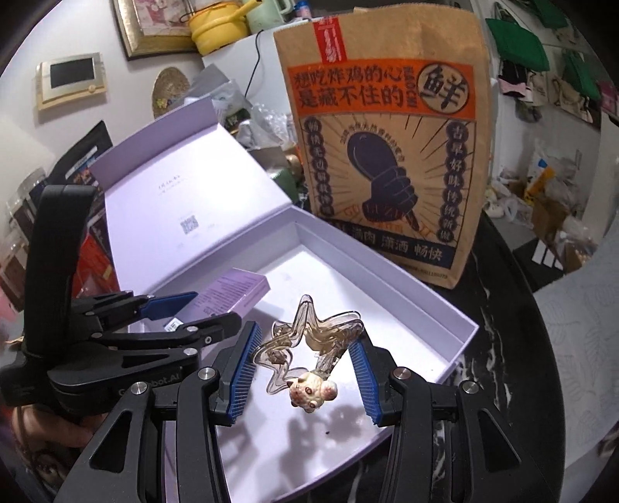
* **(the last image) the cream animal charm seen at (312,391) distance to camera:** 0.085 m
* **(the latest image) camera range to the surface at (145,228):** 0.239 m
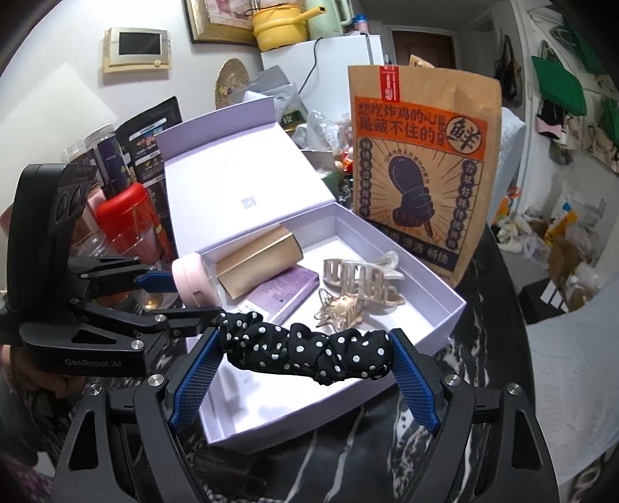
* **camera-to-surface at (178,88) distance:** 0.515 m
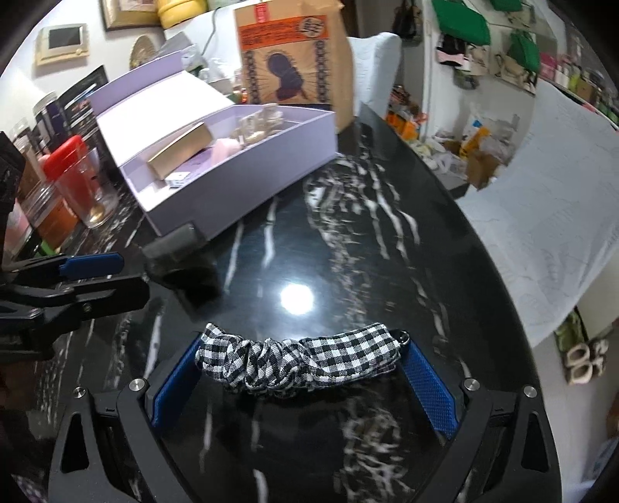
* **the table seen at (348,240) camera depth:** 0.180 m
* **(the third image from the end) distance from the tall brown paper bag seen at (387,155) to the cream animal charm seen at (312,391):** 0.160 m
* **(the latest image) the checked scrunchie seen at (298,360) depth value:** 0.084 m
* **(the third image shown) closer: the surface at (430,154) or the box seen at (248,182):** the box seen at (248,182)
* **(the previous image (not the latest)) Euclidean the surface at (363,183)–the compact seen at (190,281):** 0.213 m
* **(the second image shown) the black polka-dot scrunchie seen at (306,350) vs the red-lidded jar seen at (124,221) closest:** the black polka-dot scrunchie
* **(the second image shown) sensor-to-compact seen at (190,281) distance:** 0.140 m
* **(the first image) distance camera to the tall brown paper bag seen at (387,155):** 0.156 m
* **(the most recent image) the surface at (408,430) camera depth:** 0.094 m
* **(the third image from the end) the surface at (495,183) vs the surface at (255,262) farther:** the surface at (495,183)
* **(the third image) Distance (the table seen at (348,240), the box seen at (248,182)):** 0.102 m
